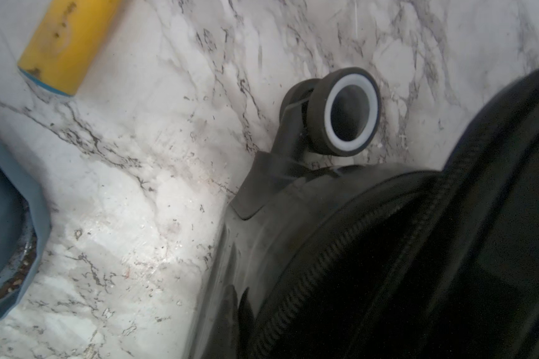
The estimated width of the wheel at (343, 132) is 0.047 meters.
